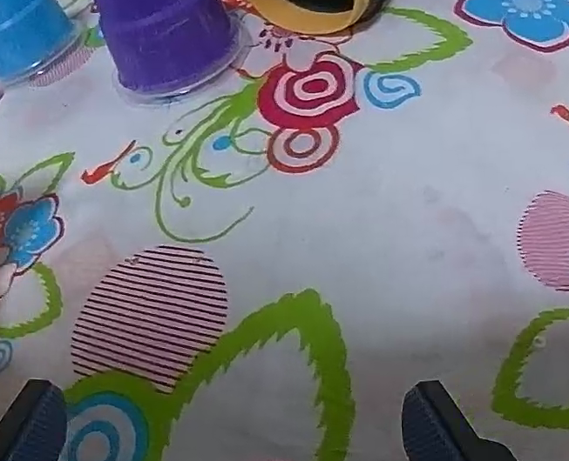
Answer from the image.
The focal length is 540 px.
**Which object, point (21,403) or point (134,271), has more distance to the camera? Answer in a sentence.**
Comparing point (134,271) and point (21,403), the more distant object is point (134,271).

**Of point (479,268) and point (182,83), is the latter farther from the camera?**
yes

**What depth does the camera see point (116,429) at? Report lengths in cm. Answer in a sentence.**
The camera sees point (116,429) at a depth of 15.4 cm.

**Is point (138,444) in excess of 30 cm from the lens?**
no

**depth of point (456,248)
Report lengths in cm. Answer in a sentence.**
Seen from the camera, point (456,248) lies at a depth of 16.7 cm.

